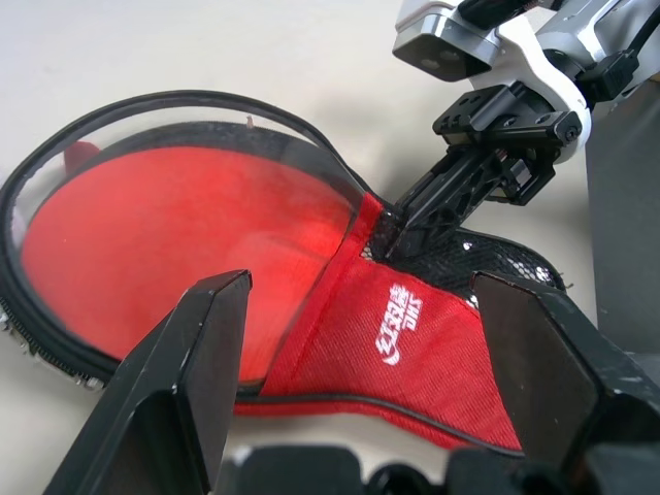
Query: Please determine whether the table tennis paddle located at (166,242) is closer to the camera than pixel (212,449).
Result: no
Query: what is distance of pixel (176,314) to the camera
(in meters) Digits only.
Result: 0.073
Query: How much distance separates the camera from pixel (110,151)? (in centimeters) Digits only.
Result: 21.3
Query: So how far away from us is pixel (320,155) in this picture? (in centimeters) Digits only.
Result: 23.5
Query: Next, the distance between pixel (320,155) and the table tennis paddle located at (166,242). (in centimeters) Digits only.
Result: 9.9
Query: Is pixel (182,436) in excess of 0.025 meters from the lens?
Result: yes
